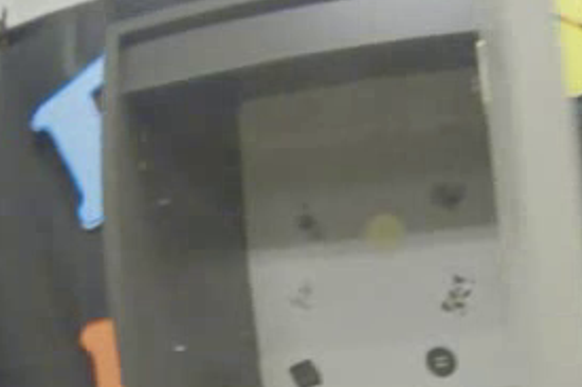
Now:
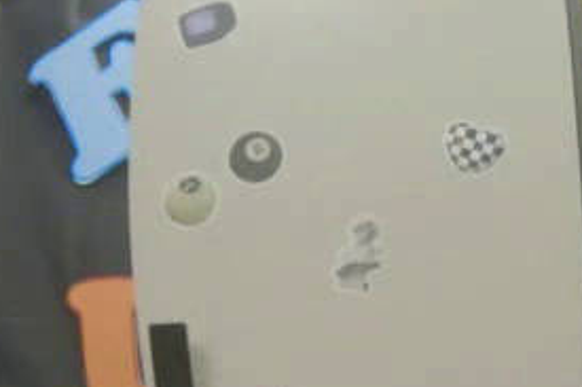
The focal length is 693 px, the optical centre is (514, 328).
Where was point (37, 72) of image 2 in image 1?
[39, 119]
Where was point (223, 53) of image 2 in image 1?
moved
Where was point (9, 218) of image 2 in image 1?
[22, 263]
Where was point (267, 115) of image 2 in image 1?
moved
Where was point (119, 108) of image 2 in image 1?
[112, 150]
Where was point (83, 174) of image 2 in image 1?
[89, 218]
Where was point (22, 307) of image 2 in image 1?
[39, 348]
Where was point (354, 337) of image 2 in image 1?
moved
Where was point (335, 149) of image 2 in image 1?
moved
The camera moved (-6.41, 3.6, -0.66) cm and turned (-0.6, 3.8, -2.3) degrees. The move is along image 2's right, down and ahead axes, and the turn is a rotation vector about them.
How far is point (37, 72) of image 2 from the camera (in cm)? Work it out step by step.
Match in image 1: (39, 119)
Lens distortion: too large to triangulate
Depth ≈ 99.5 cm
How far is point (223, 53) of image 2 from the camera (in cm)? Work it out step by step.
Match in image 1: it moved, so can't triangulate
Depth ≈ 41.6 cm
